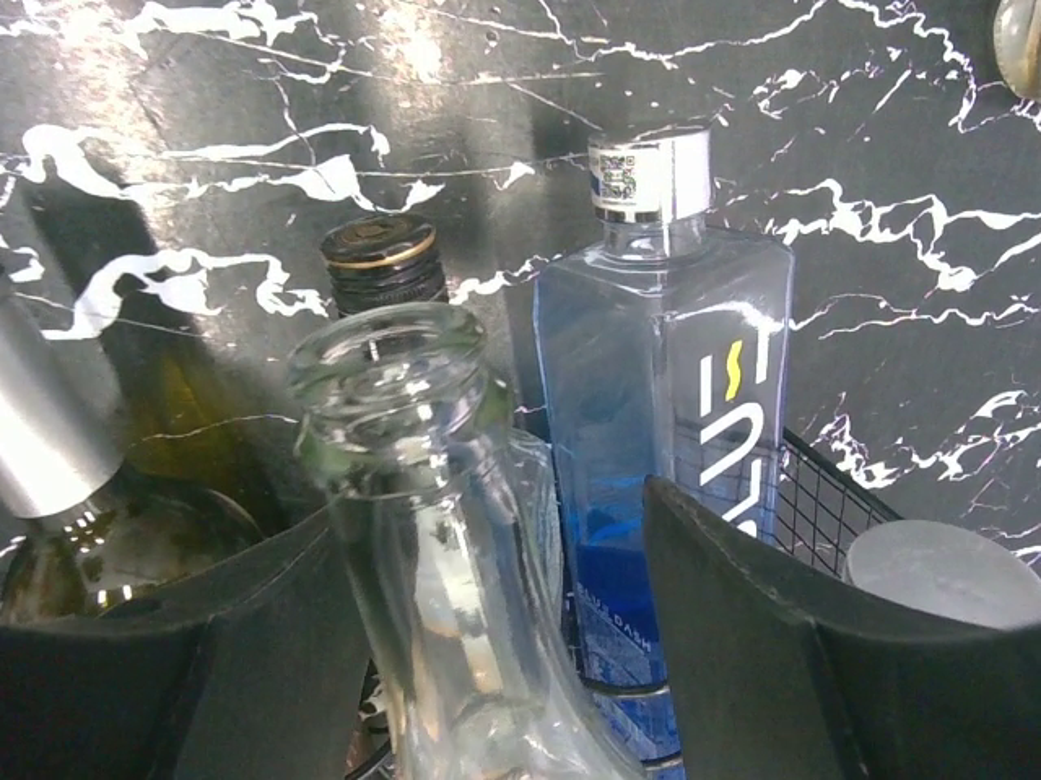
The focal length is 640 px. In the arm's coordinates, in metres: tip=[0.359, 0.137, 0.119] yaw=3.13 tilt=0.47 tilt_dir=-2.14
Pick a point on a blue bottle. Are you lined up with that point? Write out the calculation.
Blue bottle: pixel (662, 320)
Spot straight below the gripper: (445, 327)
Error right in the picture: about 0.046 m
Error up in the picture: about 0.027 m
Picture right, in the arm's axes = (cos(yaw), sin(yaw)) = (cos(3.13), sin(3.13)) = (-1.000, 0.012)
Picture up, in the arm's axes = (-sin(yaw), cos(yaw)) = (-0.012, -1.000)
Move = error right * picture right + error up * picture up = 0.046 * (-1.000, 0.012) + 0.027 * (-0.012, -1.000) = (-0.046, -0.026) m
Goal = tip + move = (0.359, 0.137) + (-0.046, -0.026) = (0.313, 0.111) m
Distance to move = sqrt((-0.046)^2 + (-0.026)^2) = 0.053 m
Lined up (within 0.02 m)? 0.053 >= 0.02, so no
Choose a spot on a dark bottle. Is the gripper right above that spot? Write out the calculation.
Dark bottle: pixel (114, 532)
Spot straight below the gripper: (445, 327)
Error right in the picture: about -0.105 m
Error up in the picture: about -0.029 m
Picture right, in the arm's axes = (cos(yaw), sin(yaw)) = (cos(3.13), sin(3.13)) = (-1.000, 0.012)
Picture up, in the arm's axes = (-sin(yaw), cos(yaw)) = (-0.012, -1.000)
Move = error right * picture right + error up * picture up = -0.105 * (-1.000, 0.012) + (-0.029) * (-0.012, -1.000) = (0.105, 0.028) m
Goal = tip + move = (0.359, 0.137) + (0.105, 0.028) = (0.464, 0.165) m
Distance to move = sqrt(0.105^2 + 0.028^2) = 0.109 m
Lined up (within 0.02 m)? 0.109 >= 0.02, so no
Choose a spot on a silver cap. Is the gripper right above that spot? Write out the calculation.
Silver cap: pixel (653, 174)
Spot straight below the gripper: (445, 327)
Error right in the picture: about 0.046 m
Error up in the picture: about 0.062 m
Picture right, in the arm's axes = (cos(yaw), sin(yaw)) = (cos(3.13), sin(3.13)) = (-1.000, 0.012)
Picture up, in the arm's axes = (-sin(yaw), cos(yaw)) = (-0.012, -1.000)
Move = error right * picture right + error up * picture up = 0.046 * (-1.000, 0.012) + 0.062 * (-0.012, -1.000) = (-0.047, -0.061) m
Goal = tip + move = (0.359, 0.137) + (-0.047, -0.061) = (0.312, 0.076) m
Distance to move = sqrt((-0.047)^2 + (-0.061)^2) = 0.077 m
Lined up (within 0.02 m)? 0.077 >= 0.02, so no
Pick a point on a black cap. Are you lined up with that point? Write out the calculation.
Black cap: pixel (381, 259)
Spot straight below the gripper: (445, 327)
Error right in the picture: about -0.025 m
Error up in the picture: about 0.046 m
Picture right, in the arm's axes = (cos(yaw), sin(yaw)) = (cos(3.13), sin(3.13)) = (-1.000, 0.012)
Picture up, in the arm's axes = (-sin(yaw), cos(yaw)) = (-0.012, -1.000)
Move = error right * picture right + error up * picture up = -0.025 * (-1.000, 0.012) + 0.046 * (-0.012, -1.000) = (0.024, -0.046) m
Goal = tip + move = (0.359, 0.137) + (0.024, -0.046) = (0.383, 0.091) m
Distance to move = sqrt(0.024^2 + (-0.046)^2) = 0.052 m
Lined up (within 0.02 m)? 0.052 >= 0.02, so no
